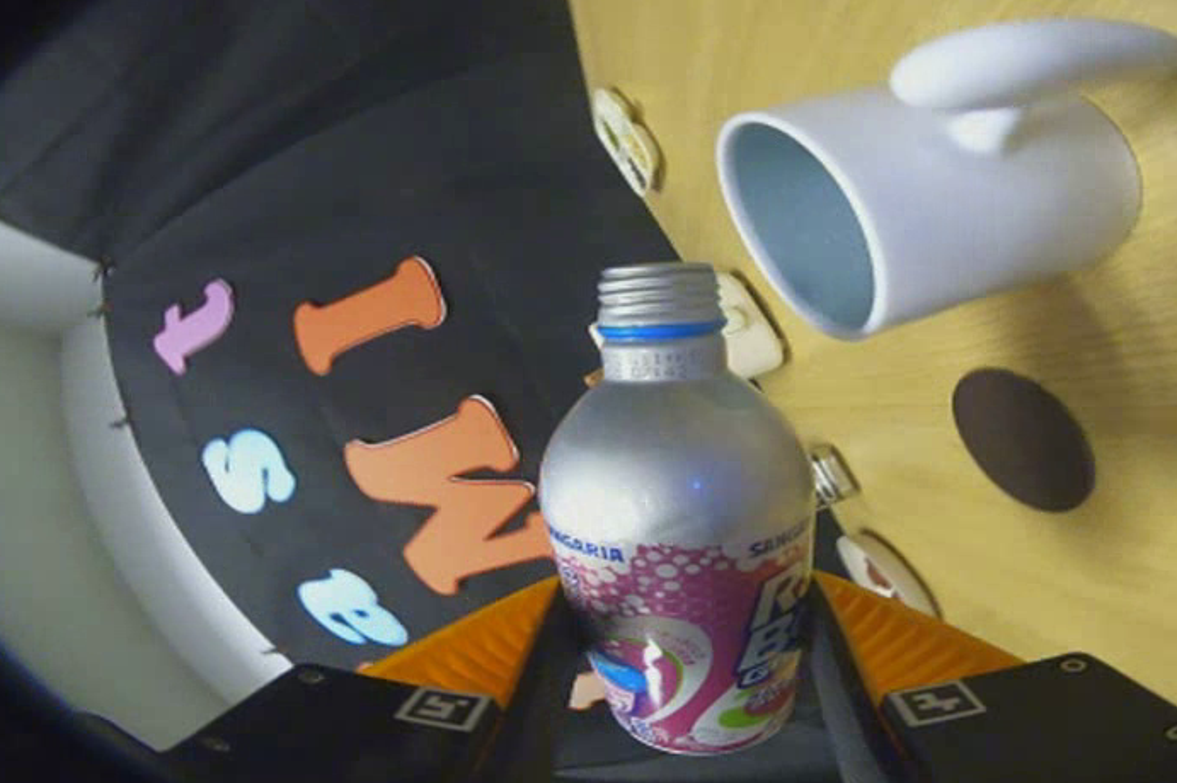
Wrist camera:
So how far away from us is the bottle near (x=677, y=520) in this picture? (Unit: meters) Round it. 0.10 m.
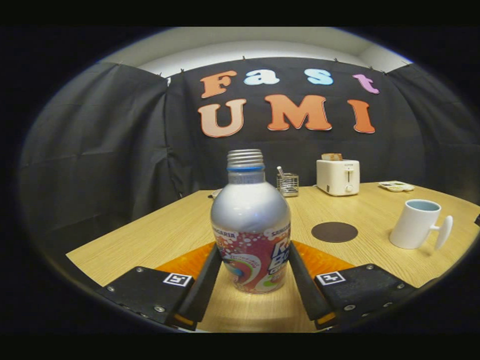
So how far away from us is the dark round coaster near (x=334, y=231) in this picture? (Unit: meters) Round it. 0.28 m.
